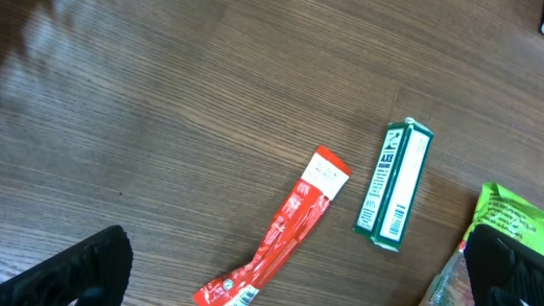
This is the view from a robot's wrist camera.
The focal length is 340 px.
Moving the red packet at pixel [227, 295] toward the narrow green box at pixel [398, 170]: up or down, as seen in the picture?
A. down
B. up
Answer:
B.
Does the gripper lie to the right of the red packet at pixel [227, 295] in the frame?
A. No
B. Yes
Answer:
B.
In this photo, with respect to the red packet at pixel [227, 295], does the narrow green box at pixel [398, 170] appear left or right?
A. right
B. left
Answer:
A.
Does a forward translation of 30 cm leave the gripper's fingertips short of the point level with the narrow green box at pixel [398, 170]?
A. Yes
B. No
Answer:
B.
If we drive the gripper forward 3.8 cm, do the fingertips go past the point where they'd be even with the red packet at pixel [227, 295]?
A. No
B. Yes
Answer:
A.
